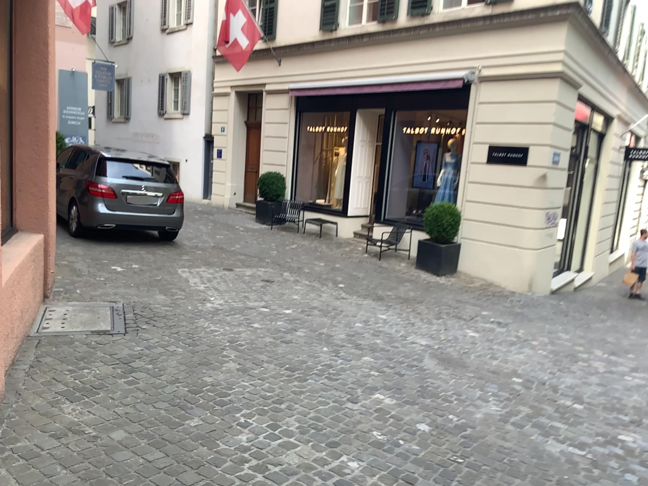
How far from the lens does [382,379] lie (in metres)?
4.09

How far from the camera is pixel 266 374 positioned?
12.6ft

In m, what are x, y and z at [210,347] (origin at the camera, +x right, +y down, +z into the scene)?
(-0.87, 0.82, 4.30)

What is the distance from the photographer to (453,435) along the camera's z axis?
3283 millimetres

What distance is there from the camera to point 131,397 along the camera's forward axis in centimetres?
320

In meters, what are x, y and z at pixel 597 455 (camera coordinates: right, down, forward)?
(1.72, 1.31, 3.33)

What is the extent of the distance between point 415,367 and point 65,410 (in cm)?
274

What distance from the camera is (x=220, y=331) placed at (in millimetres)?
4730

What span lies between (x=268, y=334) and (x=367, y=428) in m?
1.82

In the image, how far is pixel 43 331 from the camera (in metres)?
4.10

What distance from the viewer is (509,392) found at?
4293mm

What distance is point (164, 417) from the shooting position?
299 cm

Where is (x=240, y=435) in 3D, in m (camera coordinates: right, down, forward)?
(-0.42, 1.03, 2.89)

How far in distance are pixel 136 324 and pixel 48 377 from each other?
1341 mm

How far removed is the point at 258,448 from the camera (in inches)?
109
